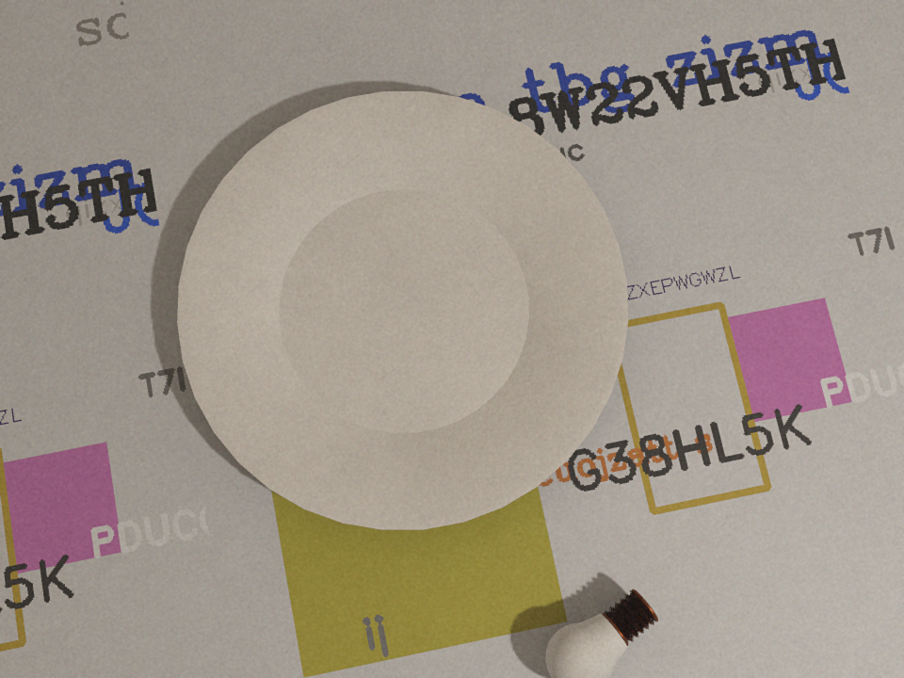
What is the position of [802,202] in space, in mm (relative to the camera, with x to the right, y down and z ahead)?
(159, -62, 518)

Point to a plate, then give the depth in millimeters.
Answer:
[402,310], 502 millimeters

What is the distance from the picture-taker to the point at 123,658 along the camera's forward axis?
0.476 meters

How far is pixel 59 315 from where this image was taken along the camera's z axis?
504mm

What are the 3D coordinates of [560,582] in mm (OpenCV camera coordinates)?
(46, 103, 484)

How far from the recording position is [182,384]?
0.499 metres

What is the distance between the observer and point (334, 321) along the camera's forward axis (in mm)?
501

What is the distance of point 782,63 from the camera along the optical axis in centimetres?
53.1

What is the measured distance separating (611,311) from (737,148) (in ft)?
0.336

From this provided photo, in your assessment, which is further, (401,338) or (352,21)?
(352,21)

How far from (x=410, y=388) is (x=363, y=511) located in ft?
0.190

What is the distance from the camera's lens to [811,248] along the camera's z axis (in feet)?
1.685

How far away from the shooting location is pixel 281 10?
21.02 inches

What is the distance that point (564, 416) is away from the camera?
483 mm

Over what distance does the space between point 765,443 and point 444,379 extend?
0.464 feet

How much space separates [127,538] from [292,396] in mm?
92

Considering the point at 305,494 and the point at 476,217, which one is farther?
the point at 476,217
